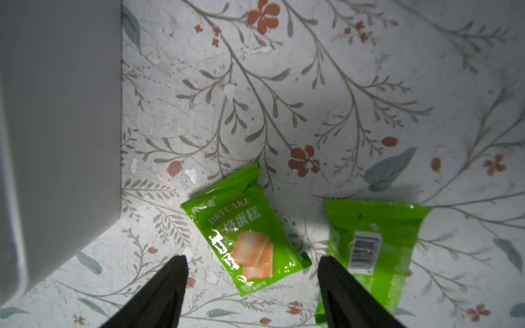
What move in the gripper's own frame would carry the fingertips to the green packet at pixel x=232, y=215, in inches? Reply in plain English.
I'd say 0.5 inches to the left, 0.5 inches up and 0.8 inches forward.

